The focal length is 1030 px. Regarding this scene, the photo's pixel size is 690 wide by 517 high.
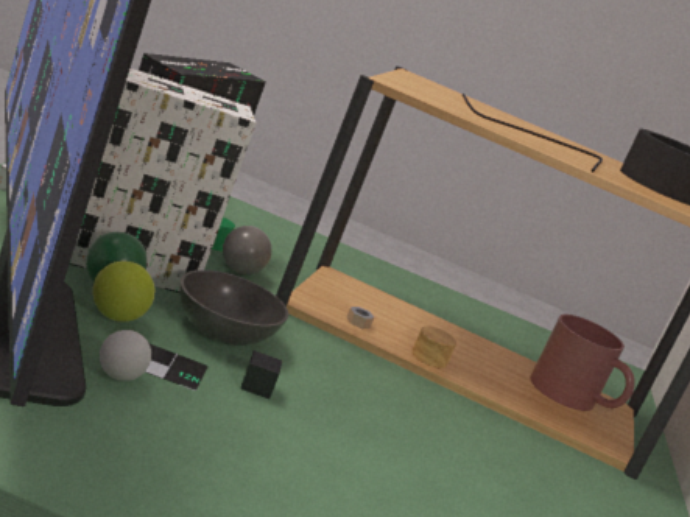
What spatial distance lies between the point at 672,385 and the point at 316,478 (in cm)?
41.0

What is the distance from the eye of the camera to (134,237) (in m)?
1.021

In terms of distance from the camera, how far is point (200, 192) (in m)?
1.042

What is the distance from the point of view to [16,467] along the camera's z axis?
0.714 meters

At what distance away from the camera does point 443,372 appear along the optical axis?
1.122m

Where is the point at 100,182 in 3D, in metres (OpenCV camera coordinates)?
(-0.241, -0.074, 1.019)

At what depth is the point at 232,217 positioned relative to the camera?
4.492 ft

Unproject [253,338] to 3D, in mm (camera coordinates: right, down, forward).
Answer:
(-88, 77, 990)

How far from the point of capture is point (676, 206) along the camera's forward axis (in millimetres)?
1035

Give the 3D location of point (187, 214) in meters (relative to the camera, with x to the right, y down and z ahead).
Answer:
(-0.160, -0.045, 1.049)

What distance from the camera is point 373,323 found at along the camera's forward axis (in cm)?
118.0

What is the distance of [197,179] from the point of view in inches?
40.80

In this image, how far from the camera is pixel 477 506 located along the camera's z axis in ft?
2.955
